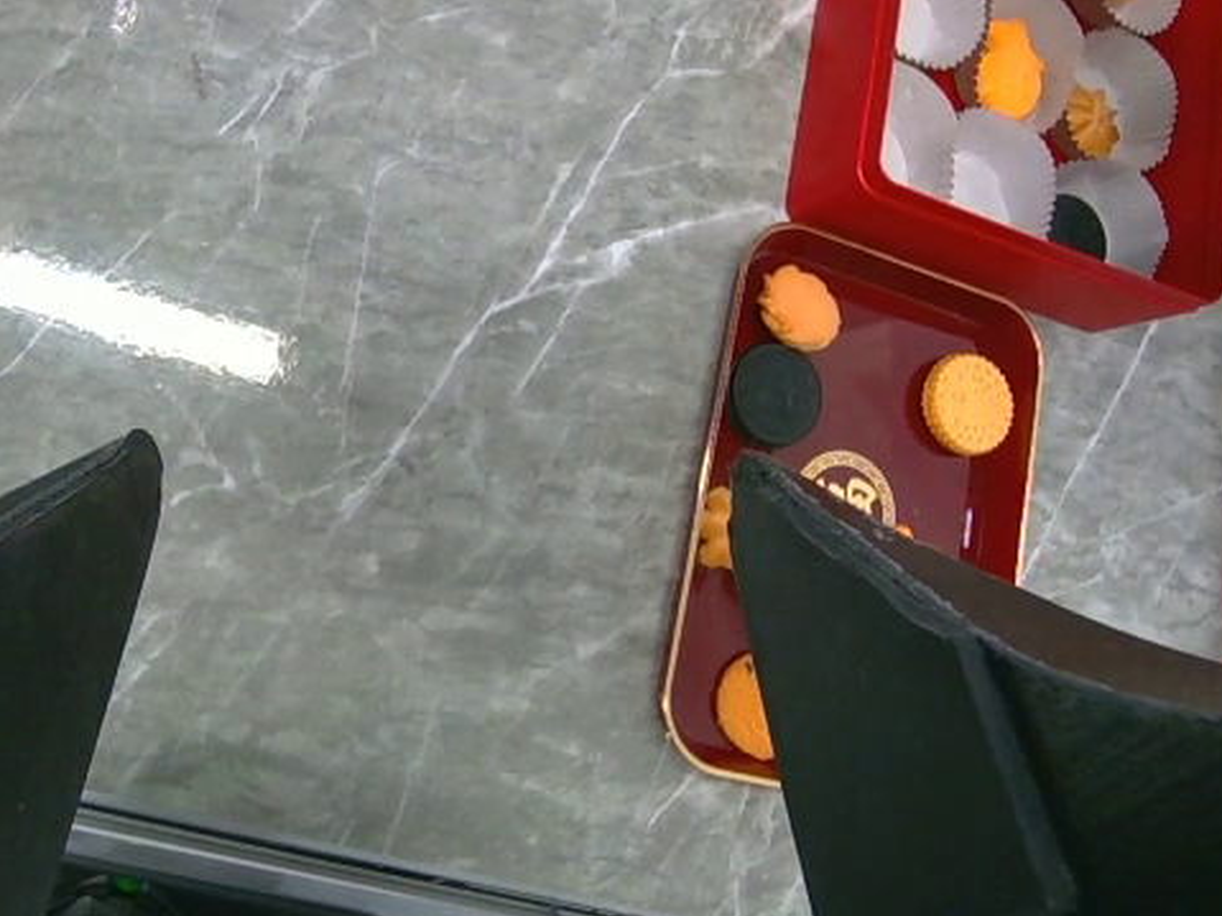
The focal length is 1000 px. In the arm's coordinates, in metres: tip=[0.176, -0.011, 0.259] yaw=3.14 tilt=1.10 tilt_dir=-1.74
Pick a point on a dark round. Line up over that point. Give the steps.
Dark round: at (776, 381)
Spot straight below the gripper: (270, 517)
Offset right in the image ≈ 0.214 m
Offset up in the image ≈ 0.061 m
Image right, in the arm's axes = (cos(yaw), sin(yaw)) = (cos(3.14), sin(3.14)) = (-1.000, 0.002)
Image up, in the arm's axes = (-sin(yaw), cos(yaw)) = (-0.002, -1.000)
Move = offset right × image right + offset up × image up = 0.214 × (-1.000, 0.002) + 0.061 × (-0.002, -1.000) = (-0.214, -0.061) m
Target = tip + move = (0.176, -0.011) + (-0.214, -0.061) = (-0.038, -0.072) m
Length of the move = √((-0.214)² + (-0.061)²) = 0.223 m
Already lined up (within 0.02 m)? 0.223 ≥ 0.02, so no
